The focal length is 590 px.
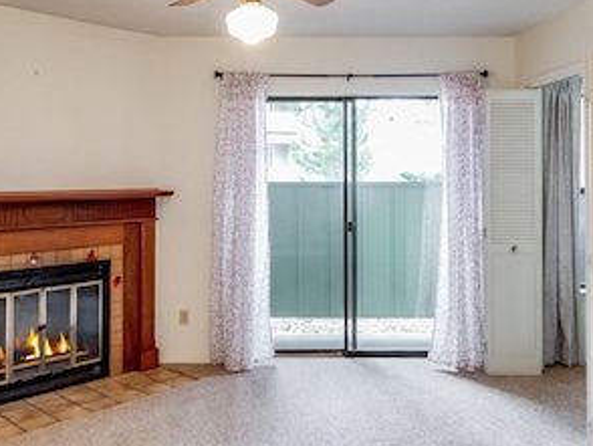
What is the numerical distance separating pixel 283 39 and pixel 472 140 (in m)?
1.64

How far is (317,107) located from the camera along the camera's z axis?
469cm

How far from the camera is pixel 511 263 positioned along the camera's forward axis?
4.50m

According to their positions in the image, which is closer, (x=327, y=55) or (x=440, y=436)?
(x=440, y=436)

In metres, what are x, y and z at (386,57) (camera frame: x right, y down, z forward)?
(0.69, -1.32, 4.59)

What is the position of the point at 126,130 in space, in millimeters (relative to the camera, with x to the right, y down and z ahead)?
(-1310, -717, 4309)

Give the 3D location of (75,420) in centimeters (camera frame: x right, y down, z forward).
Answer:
(-132, 116, 348)

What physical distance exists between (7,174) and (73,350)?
131 cm

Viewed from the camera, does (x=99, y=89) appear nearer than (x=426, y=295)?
Yes

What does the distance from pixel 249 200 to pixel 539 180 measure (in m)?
2.15

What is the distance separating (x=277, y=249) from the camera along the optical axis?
483cm

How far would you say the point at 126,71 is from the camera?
14.0ft

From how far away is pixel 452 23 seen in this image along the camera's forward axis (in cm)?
419

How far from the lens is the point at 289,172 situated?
4.75 m

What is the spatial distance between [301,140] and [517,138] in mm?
1613

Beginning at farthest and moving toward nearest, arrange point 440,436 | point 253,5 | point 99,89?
point 99,89 > point 440,436 > point 253,5

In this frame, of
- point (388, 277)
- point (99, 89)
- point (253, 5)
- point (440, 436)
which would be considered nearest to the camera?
point (253, 5)

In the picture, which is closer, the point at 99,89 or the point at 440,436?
the point at 440,436

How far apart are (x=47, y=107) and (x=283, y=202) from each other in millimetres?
1956

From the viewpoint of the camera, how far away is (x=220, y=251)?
4447mm

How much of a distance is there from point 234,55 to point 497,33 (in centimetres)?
202

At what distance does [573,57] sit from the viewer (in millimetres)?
3863

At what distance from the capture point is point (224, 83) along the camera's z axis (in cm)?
439
